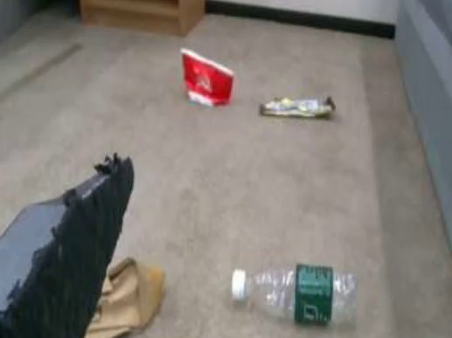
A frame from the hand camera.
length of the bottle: 172 mm.
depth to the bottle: 584 mm.
